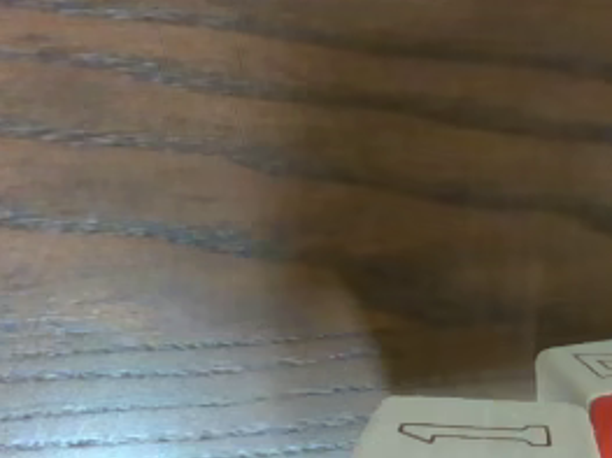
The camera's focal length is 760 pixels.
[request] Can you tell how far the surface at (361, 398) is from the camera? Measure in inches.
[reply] 5.3 in
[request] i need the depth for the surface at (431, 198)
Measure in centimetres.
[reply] 13.2 cm
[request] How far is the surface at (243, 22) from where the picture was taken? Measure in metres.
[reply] 0.131 m
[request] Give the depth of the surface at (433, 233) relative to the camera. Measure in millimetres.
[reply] 132 mm
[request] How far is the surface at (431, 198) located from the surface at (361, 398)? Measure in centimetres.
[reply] 3.8 cm
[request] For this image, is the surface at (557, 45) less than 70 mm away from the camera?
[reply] nope
